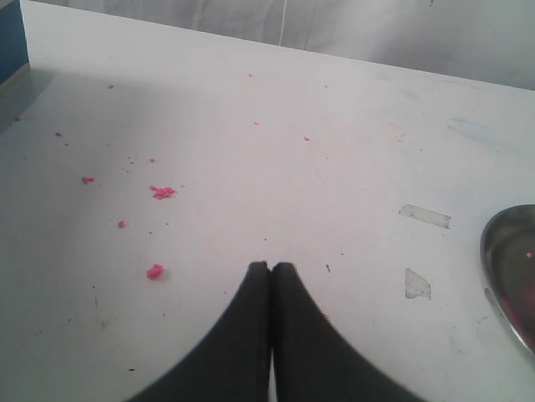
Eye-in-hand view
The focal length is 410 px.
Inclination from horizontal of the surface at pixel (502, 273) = 7°
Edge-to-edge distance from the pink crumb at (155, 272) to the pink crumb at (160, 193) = 3 inches
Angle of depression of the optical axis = 40°
